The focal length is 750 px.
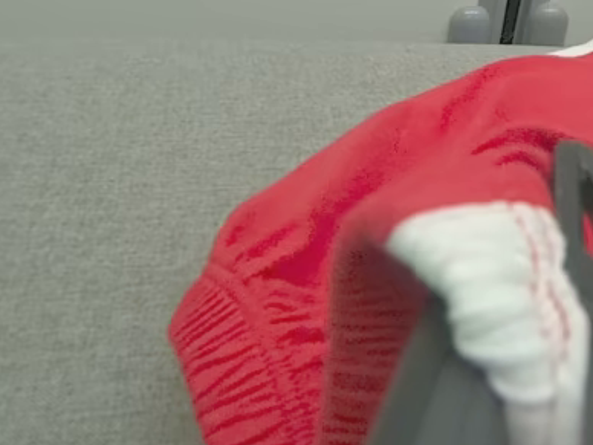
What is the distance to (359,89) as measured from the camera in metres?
0.34

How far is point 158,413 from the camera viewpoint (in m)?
0.20

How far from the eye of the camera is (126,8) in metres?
0.71

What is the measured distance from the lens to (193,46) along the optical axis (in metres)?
0.38

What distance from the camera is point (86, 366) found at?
0.704 feet

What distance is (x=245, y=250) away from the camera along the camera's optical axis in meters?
0.22

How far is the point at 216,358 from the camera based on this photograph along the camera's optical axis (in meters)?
0.20

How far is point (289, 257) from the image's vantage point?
21.5cm

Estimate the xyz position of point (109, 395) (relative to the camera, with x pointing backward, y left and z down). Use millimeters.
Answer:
(-207, 43, 41)

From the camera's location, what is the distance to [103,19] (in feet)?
2.35

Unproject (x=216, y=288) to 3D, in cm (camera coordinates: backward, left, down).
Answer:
(-21.5, 1.9, 1.7)
